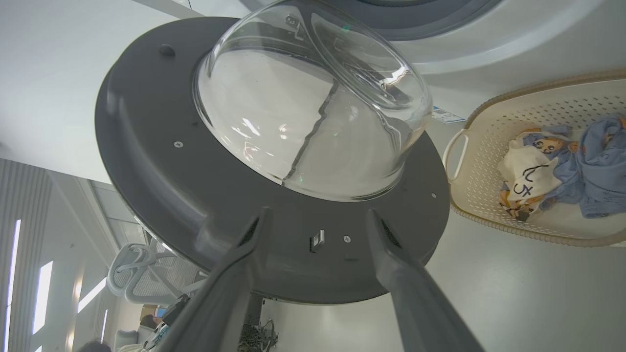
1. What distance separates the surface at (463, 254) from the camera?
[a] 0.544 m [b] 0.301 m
[a]
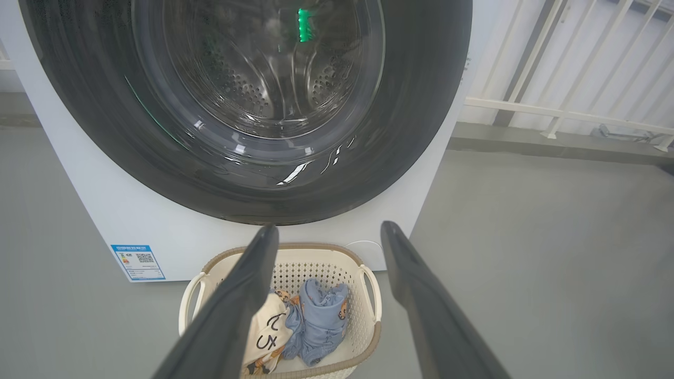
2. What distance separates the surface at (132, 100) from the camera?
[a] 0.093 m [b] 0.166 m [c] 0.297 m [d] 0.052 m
[c]
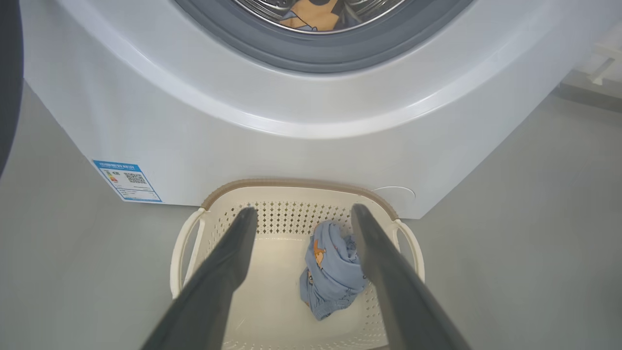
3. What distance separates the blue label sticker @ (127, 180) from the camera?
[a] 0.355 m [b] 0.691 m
[a]
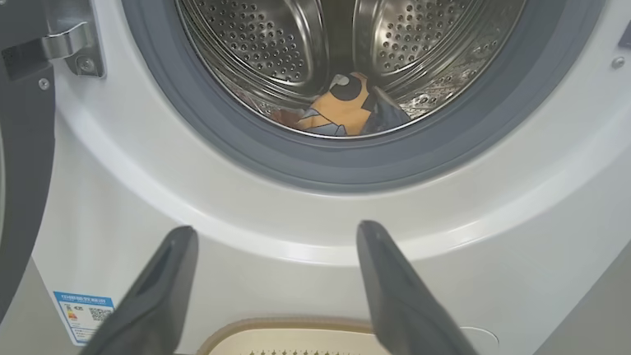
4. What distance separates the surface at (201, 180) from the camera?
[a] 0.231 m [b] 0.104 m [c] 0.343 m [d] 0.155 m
[c]
